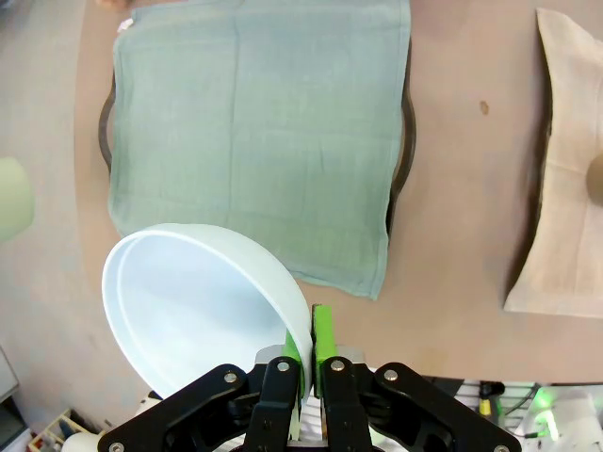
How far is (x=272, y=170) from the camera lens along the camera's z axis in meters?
0.403

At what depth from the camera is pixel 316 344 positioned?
116mm

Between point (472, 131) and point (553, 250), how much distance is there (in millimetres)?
174

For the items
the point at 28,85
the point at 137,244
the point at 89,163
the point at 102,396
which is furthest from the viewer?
the point at 102,396

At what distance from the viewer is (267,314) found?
0.156m

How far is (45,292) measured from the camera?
1.945 meters

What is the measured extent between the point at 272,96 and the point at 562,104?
0.340 metres

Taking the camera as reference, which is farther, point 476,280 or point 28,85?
point 28,85

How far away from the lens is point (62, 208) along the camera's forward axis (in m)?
1.661

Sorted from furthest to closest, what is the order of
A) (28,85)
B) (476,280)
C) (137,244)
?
(28,85)
(476,280)
(137,244)

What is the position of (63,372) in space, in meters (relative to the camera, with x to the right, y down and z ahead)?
(-1.994, 1.158, 2.201)

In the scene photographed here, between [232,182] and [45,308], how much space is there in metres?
2.497

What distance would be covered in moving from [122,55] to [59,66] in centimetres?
163.7

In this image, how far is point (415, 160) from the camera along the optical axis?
368mm

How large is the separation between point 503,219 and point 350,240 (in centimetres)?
18.8

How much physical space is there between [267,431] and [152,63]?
0.474m

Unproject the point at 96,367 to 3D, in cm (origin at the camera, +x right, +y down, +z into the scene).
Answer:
(-147.3, 95.9, 201.4)

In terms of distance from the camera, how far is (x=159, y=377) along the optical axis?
160 mm

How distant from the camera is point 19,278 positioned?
202.2 centimetres

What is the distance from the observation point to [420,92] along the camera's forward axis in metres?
0.346

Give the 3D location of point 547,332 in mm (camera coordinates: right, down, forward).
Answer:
(339, 138, 377)

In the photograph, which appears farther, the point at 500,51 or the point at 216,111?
the point at 216,111
